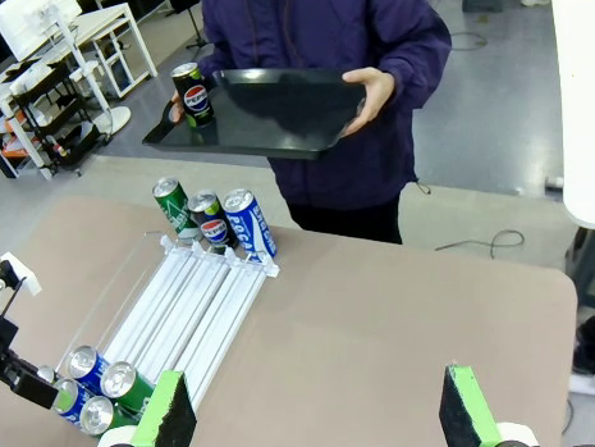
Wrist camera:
> How big is the depth gap between the surface at [186, 190] and the surface at [133, 269] in m? Round it. Return JSON.
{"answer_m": 1.6}
> What's the depth of the surface at [138, 145] in this frame in m? Round it. Return JSON.
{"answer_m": 3.0}
> The surface at [430, 197] — depth in m? Round it. Return JSON.
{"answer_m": 2.1}
> Compute the depth of the surface at [192, 162] in camera coordinates. Measure in m. Round it. Return JSON.
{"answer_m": 2.7}
